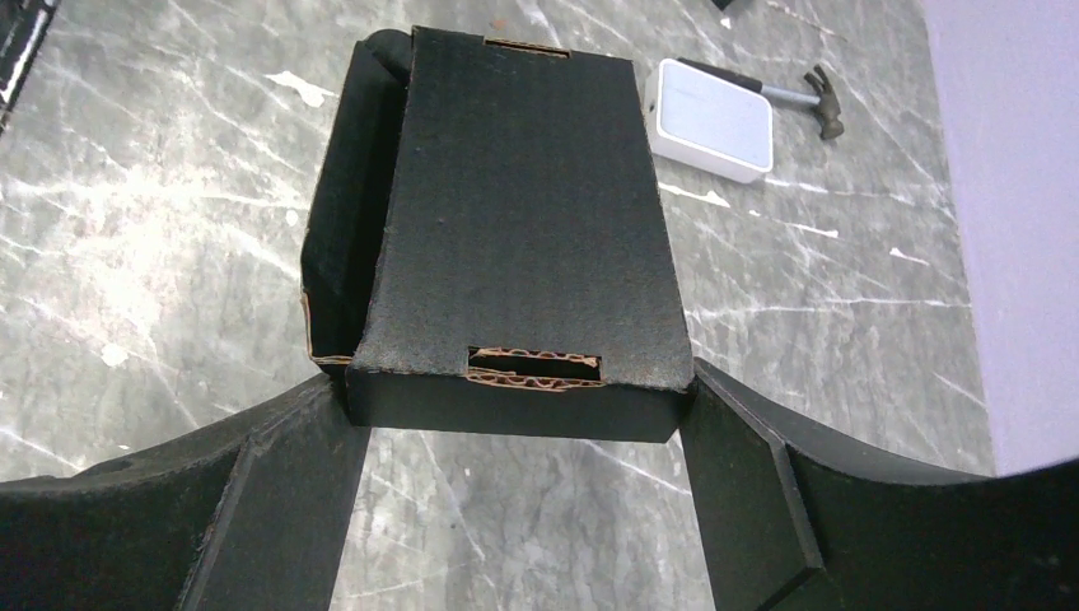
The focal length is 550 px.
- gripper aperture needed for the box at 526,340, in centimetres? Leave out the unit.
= 7.2
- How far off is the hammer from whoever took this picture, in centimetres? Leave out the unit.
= 48.4
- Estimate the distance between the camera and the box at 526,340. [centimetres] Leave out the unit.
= 12.1
